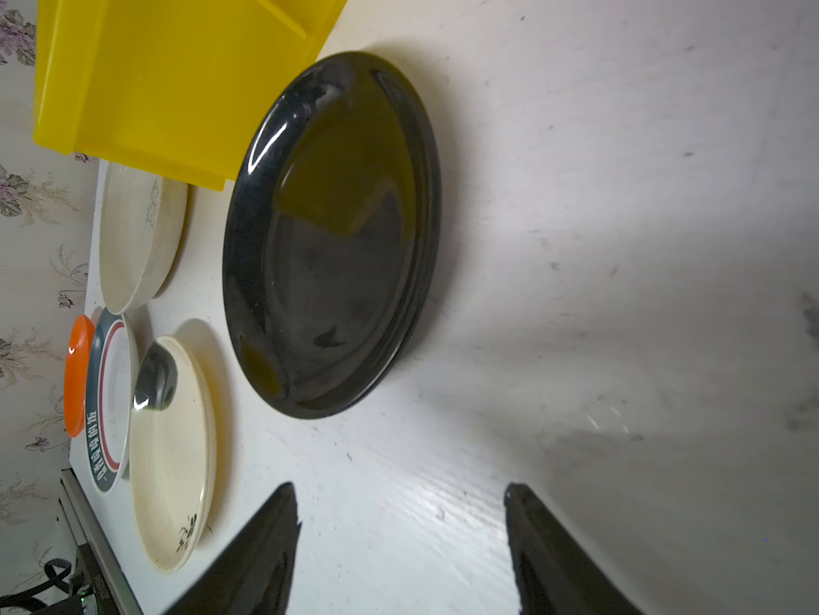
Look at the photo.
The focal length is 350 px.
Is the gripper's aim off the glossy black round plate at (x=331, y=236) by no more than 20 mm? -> Nope
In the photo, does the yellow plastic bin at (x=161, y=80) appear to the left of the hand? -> Yep
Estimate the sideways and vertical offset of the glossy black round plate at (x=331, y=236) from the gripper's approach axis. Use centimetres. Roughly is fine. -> Left by 3 cm, up by 4 cm
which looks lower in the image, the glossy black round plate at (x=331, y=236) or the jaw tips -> The jaw tips
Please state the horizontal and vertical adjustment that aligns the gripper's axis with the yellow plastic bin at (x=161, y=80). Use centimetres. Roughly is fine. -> Left by 11 cm, up by 10 cm
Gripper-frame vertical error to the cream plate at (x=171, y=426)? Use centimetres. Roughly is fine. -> Down by 12 cm
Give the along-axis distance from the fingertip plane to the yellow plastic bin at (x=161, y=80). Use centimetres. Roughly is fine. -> 12 cm
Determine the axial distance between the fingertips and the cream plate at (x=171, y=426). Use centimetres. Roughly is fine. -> 15 cm
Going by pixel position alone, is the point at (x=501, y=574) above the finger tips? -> Nope
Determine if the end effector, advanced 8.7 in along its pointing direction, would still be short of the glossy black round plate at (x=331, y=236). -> Nope
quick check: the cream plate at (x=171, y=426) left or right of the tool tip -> Left
